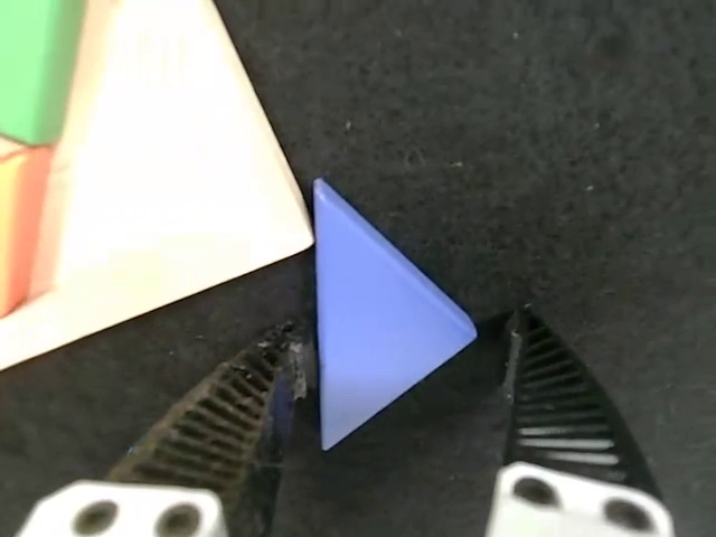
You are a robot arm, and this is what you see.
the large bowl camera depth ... not in view
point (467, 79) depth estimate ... 10.0 centimeters
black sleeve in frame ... no
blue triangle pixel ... (375, 319)
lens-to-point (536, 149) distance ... 10.7 centimeters
